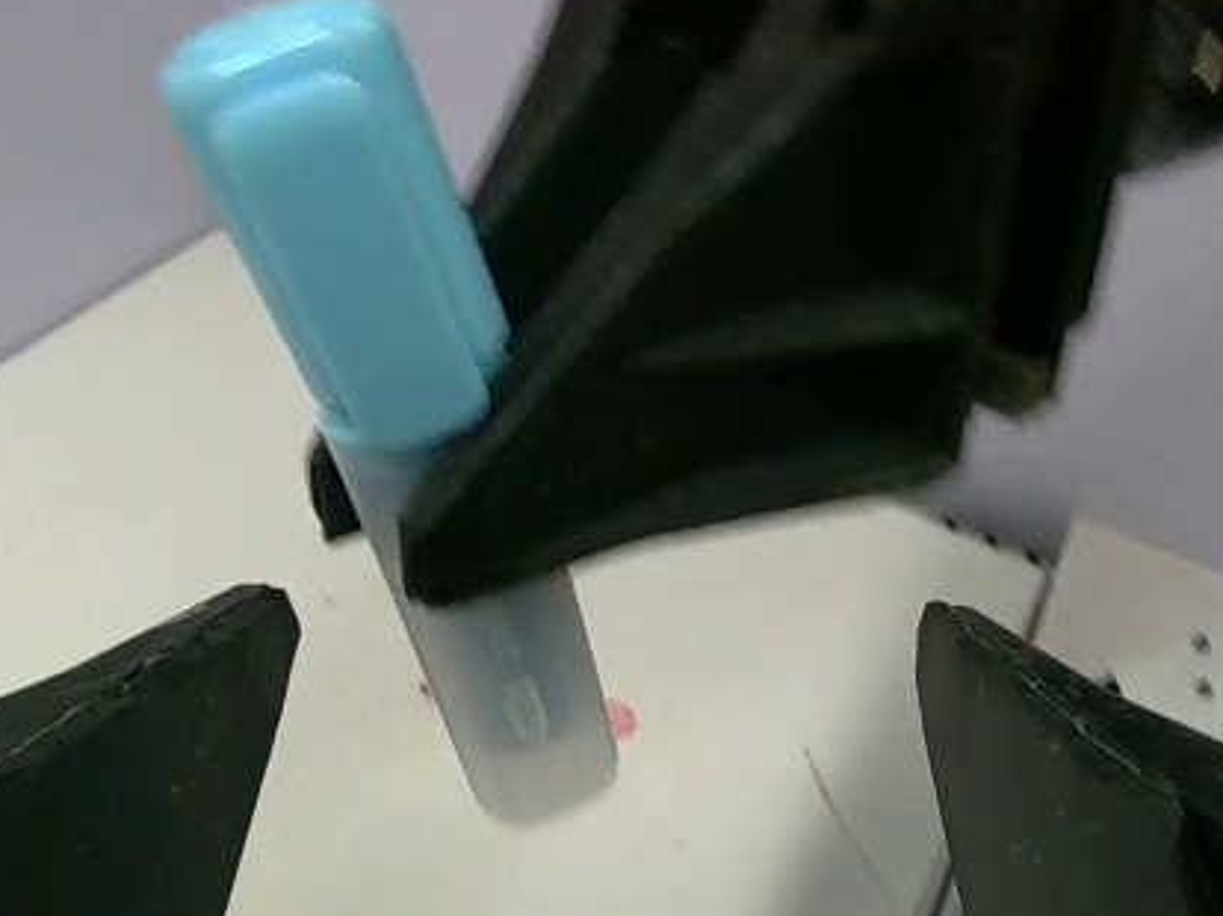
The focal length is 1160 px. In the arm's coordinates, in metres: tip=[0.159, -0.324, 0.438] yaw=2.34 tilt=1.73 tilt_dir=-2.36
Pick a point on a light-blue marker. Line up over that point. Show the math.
Light-blue marker: at (293, 98)
Where the gripper would land: (596, 624)
Error right in the image ≈ -0.033 m
Error up in the image ≈ 0.002 m
Image right, in the arm's axes = (cos(yaw), sin(yaw)) = (cos(2.34), sin(2.34)) = (-0.696, 0.718)
Image up, in the arm's axes = (-sin(yaw), cos(yaw)) = (-0.718, -0.696)
Move = error right * image right + error up * image up = -0.033 * (-0.696, 0.718) + 0.002 * (-0.718, -0.696) = (0.022, -0.025) m
Goal = tip + move = (0.159, -0.324) + (0.022, -0.025) = (0.181, -0.349) m
Distance to move = sqrt(0.022^2 + (-0.025)^2) = 0.033 m
Lined up already (within 0.02 m)? 0.033 >= 0.02, so no
